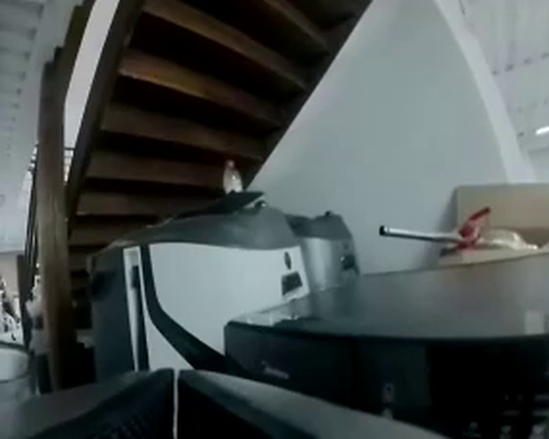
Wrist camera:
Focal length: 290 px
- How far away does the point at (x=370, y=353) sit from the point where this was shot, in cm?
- Around 27.1 centimetres.
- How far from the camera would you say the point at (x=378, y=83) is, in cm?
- Maybe 166.3 centimetres.
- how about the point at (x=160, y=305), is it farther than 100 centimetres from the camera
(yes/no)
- no
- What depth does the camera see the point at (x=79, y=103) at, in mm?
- The depth is 1368 millimetres.
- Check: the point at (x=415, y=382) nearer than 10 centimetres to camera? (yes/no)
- no
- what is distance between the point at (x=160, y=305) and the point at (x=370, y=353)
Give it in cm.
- Somewhere around 55.5 centimetres.
